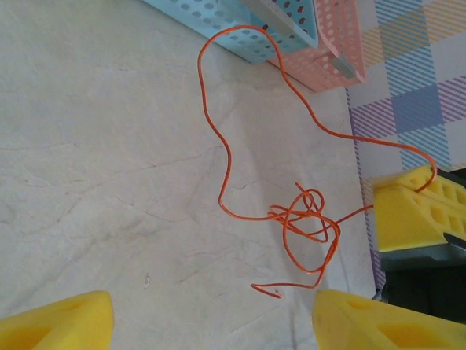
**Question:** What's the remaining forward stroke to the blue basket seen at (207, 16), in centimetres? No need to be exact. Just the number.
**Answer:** 26

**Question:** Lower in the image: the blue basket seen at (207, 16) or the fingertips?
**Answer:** The fingertips.

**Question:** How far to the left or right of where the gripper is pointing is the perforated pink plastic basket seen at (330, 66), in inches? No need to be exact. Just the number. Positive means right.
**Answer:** 7

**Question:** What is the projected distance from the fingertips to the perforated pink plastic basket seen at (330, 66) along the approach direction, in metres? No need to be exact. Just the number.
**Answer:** 0.40

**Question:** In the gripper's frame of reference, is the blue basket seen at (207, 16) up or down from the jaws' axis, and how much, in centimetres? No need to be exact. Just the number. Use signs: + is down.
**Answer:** -9

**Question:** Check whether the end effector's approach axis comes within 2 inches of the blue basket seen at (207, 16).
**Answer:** No.

